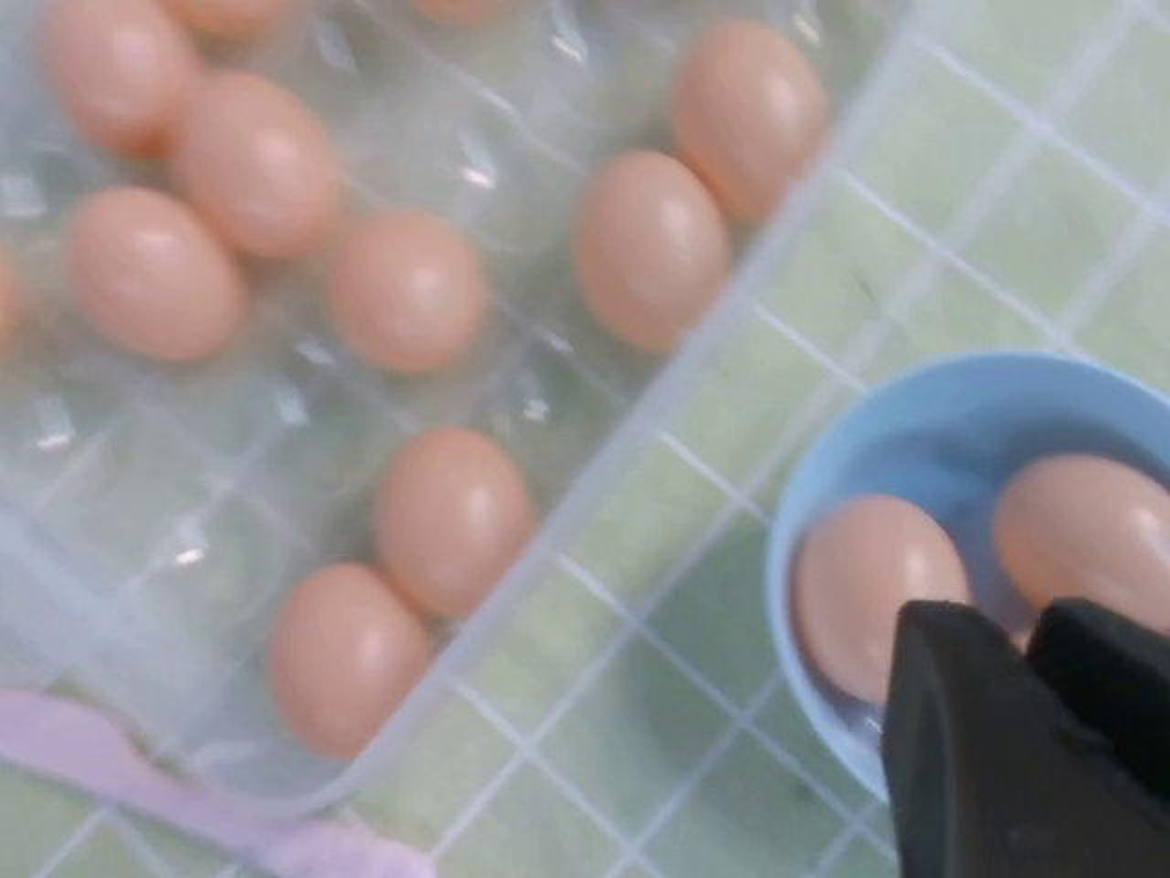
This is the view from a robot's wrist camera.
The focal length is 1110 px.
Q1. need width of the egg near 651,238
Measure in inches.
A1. 1.8

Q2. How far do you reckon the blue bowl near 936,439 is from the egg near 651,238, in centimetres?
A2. 9.5

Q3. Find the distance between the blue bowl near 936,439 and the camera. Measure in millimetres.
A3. 305

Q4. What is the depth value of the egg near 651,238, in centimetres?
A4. 29.8

